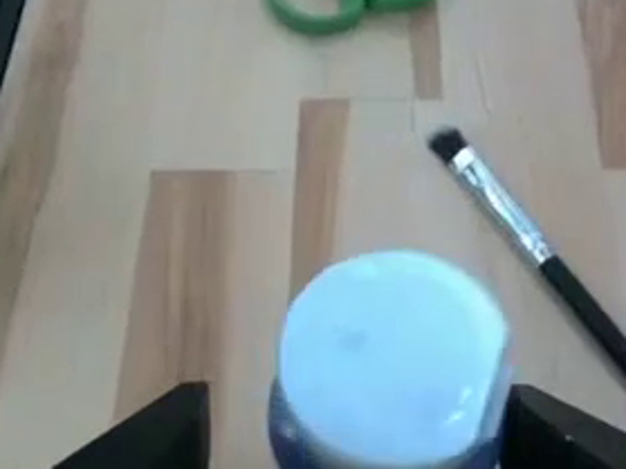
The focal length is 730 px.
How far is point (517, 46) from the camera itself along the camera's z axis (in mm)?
235

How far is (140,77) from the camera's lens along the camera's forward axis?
23.7 cm

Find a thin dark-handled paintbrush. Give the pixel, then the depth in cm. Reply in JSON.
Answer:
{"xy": [571, 301], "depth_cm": 18.6}

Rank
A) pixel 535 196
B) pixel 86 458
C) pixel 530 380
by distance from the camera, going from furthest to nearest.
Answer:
pixel 535 196
pixel 530 380
pixel 86 458

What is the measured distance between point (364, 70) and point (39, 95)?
10.4 centimetres

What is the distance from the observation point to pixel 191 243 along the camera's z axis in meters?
0.205

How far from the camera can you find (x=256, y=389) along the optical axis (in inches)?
7.20

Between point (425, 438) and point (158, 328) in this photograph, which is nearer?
point (425, 438)

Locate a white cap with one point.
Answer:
(387, 396)

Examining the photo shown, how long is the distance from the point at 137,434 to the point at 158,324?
0.111 meters

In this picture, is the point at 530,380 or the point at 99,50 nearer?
the point at 530,380

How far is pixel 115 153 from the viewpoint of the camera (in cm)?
22.2

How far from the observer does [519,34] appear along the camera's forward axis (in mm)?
237

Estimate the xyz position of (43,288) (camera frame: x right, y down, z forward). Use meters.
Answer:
(-0.075, 0.015, 0.200)

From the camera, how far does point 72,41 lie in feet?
0.808

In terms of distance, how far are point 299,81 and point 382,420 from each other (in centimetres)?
15.8

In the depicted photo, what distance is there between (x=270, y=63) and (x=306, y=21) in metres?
0.018

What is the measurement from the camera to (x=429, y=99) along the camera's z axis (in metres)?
0.226

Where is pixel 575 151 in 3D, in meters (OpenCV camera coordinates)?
(0.075, -0.023, 0.214)
